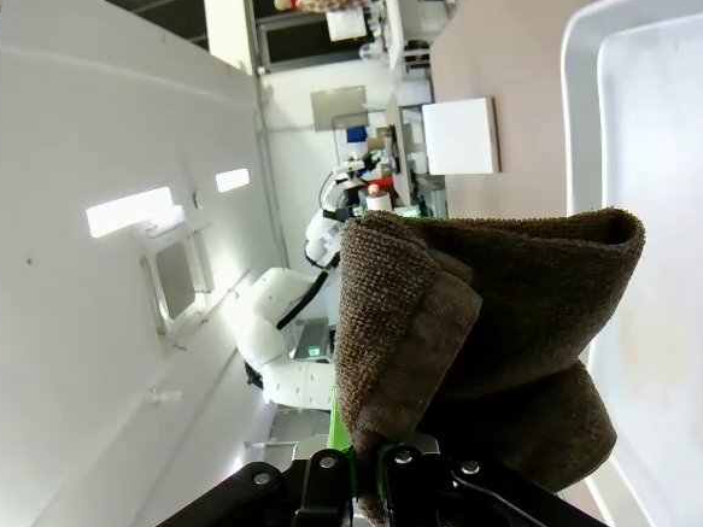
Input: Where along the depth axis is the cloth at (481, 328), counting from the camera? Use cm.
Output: 11.5 centimeters
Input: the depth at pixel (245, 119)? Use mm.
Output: 5473 millimeters
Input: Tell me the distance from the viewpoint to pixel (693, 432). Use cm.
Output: 19.5 centimeters
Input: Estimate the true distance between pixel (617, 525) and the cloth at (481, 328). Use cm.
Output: 27.4 centimeters
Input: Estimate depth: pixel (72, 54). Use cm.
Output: 207.7 centimeters
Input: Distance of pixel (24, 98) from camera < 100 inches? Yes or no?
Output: yes
